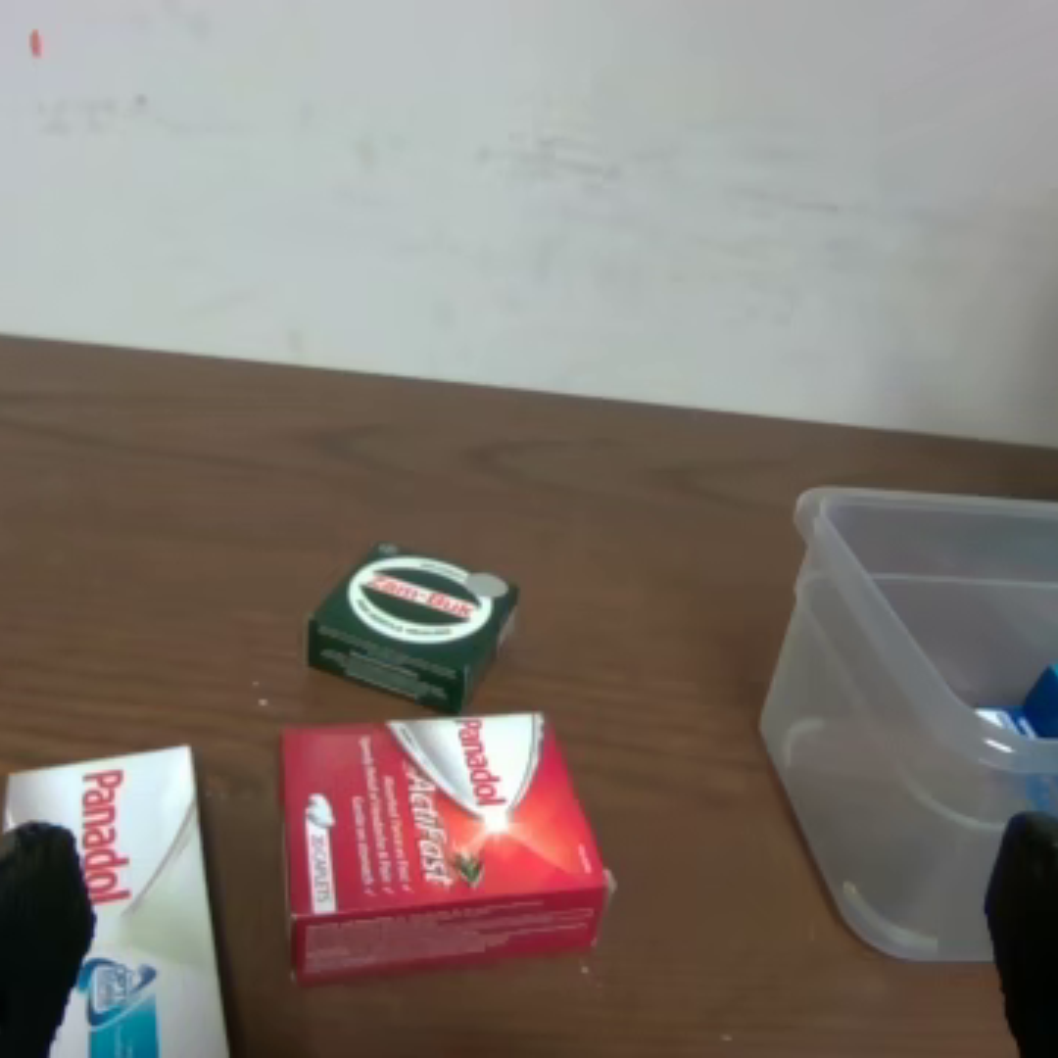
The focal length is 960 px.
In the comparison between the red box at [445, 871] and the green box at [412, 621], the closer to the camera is the red box.
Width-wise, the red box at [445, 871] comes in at 85mm.
